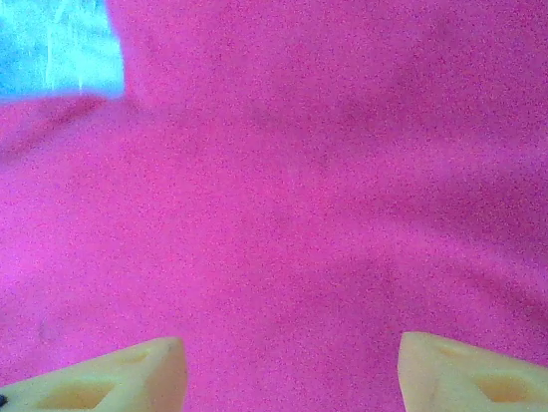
the spot at pixel (332, 227) camera depth	14.6 centimetres
distance from the spot at pixel (243, 193) to the spot at pixel (151, 313)	8.3 centimetres
the spot at pixel (243, 193) minus the spot at pixel (516, 253) depth	4.6 centimetres
